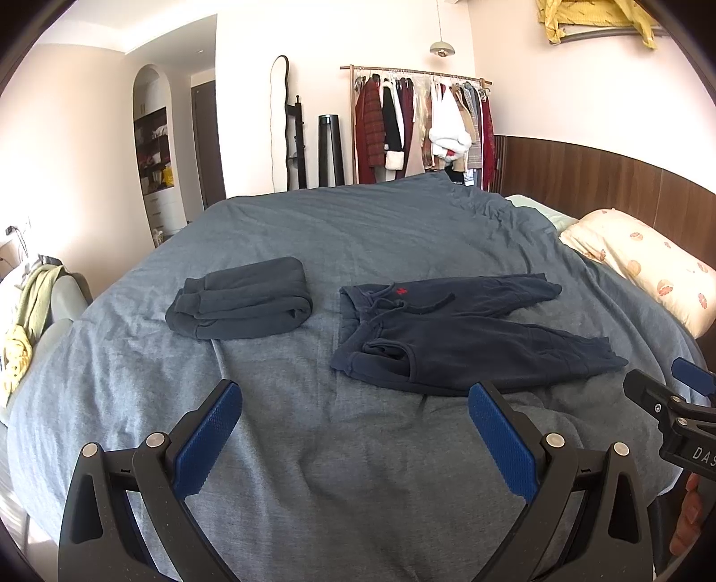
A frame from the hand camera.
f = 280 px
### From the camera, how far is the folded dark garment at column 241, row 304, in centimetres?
41.9 cm

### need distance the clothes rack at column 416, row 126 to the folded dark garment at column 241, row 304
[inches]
61.2 in

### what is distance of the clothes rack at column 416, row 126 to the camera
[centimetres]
139.8 cm

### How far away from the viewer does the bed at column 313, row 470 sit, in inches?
8.9 in

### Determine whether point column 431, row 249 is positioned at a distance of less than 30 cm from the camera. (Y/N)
N

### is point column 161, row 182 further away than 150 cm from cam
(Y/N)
Y

